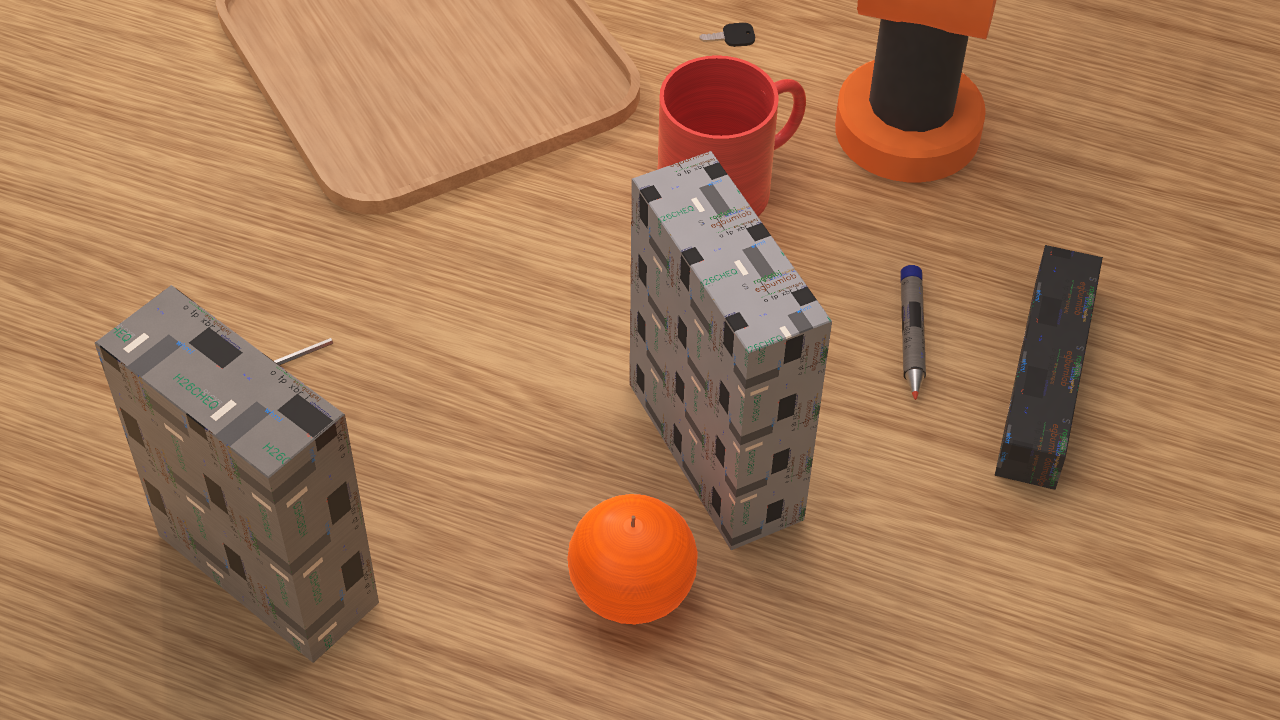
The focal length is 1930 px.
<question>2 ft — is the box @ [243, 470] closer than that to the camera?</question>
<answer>no</answer>
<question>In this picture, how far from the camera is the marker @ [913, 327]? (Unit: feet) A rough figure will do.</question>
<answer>Looking through the camera, the marker @ [913, 327] is about 5 ft away.</answer>
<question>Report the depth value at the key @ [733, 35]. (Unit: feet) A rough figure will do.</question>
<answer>The distance between the lens and the key @ [733, 35] is 5 ft.</answer>
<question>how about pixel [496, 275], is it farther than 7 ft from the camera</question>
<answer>no</answer>
